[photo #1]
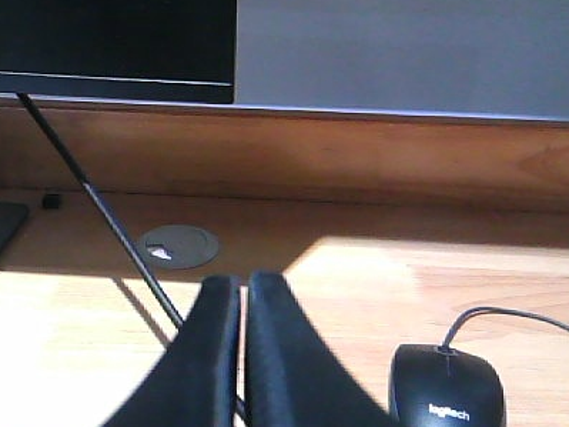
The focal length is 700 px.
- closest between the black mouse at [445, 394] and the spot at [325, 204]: the black mouse at [445, 394]
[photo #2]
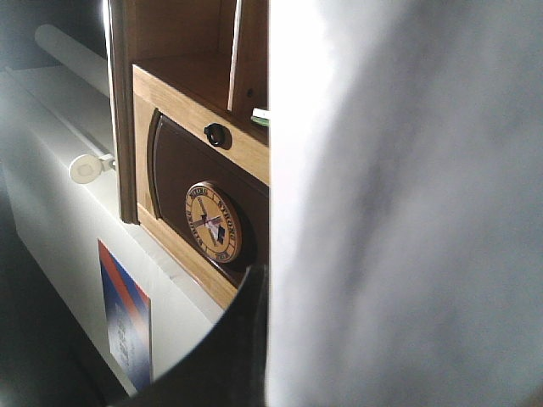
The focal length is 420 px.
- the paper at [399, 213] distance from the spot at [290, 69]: 0.029 m
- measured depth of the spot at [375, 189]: 0.064 m
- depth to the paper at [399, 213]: 0.064 m
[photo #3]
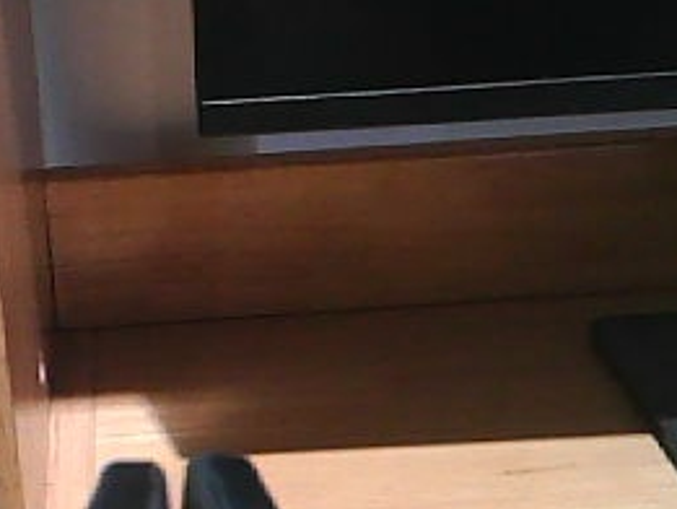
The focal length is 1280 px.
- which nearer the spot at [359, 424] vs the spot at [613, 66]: the spot at [613, 66]
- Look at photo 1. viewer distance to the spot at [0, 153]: 0.631 m
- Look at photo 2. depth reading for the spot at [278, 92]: 0.074 m
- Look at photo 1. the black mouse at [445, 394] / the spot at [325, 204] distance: 0.272 m
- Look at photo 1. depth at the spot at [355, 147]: 0.628 m
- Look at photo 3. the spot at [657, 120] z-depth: 0.666 m
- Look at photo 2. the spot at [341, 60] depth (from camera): 0.061 m
